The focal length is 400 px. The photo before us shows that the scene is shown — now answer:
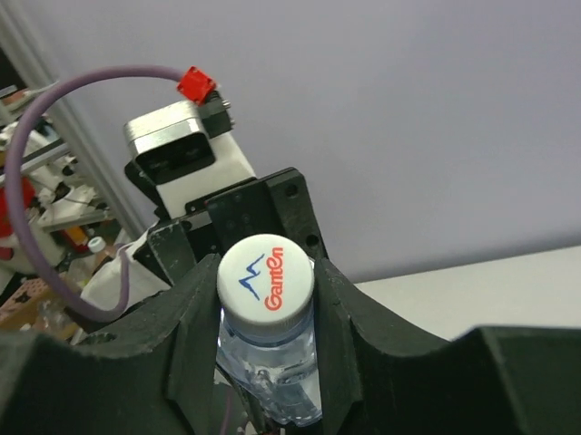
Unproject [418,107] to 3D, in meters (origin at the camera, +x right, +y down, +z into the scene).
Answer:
(0.189, -0.164, 0.590)

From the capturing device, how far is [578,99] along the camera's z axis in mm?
589

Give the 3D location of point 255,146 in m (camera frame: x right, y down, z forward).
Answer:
(-0.056, -0.113, 0.623)

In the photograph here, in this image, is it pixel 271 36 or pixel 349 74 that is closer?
pixel 271 36

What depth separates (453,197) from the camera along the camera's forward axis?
0.696 meters

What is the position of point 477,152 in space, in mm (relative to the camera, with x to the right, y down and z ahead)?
(299, -104, 641)

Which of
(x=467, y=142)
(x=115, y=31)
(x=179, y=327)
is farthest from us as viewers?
(x=467, y=142)

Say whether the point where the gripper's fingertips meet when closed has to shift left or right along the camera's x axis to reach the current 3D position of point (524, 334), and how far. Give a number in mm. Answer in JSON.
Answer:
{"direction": "right", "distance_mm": 29}

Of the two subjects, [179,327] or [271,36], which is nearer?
[179,327]

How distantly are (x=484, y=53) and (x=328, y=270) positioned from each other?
0.543 meters

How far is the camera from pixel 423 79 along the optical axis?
1.848 ft

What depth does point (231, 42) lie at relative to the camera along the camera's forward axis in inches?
20.61

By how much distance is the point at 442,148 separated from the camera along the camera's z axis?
63.4cm

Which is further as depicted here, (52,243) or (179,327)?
(52,243)

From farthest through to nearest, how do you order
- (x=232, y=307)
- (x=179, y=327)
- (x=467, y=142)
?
1. (x=467, y=142)
2. (x=232, y=307)
3. (x=179, y=327)

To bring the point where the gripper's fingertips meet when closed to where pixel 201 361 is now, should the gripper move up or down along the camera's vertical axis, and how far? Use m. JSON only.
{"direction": "down", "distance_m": 0.018}

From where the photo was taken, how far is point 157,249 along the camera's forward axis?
8.70 inches

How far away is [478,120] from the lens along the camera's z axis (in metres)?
0.606

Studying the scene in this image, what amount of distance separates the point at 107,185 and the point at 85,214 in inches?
27.81

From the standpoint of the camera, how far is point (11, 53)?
49.8cm

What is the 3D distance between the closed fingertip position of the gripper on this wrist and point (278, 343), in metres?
0.031

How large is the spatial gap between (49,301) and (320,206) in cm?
111.2

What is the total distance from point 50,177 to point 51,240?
47.99 inches

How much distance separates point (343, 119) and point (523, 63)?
0.256 m

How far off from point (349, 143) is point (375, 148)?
1.65 inches

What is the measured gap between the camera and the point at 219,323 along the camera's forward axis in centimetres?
13.0

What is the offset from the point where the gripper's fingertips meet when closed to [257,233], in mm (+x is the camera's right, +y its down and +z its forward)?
(-12, -8, 96)
